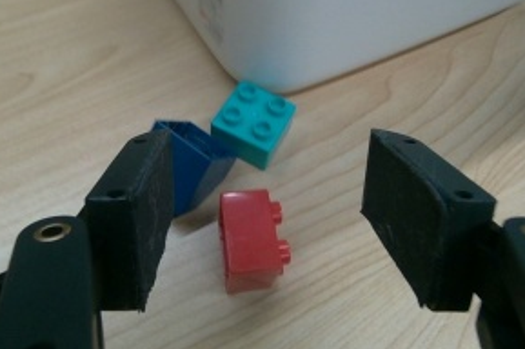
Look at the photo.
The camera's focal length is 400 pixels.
- Tell me how wide the blue brick located at (253, 119) is. Answer in m. Just the number.
= 0.031
